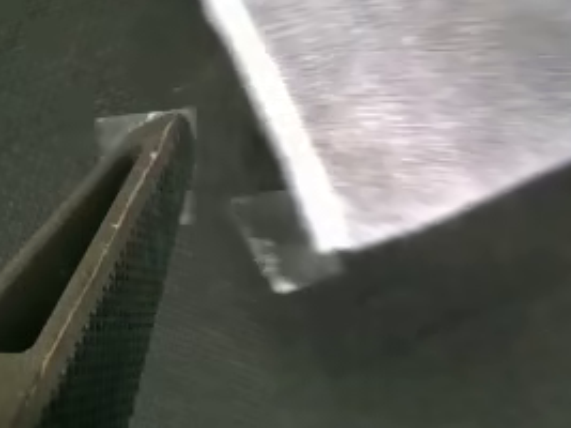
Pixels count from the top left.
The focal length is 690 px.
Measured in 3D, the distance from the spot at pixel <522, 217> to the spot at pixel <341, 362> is 6.2 cm.
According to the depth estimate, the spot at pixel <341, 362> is 18.4 cm from the camera.
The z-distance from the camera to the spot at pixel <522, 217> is 17.9 cm.
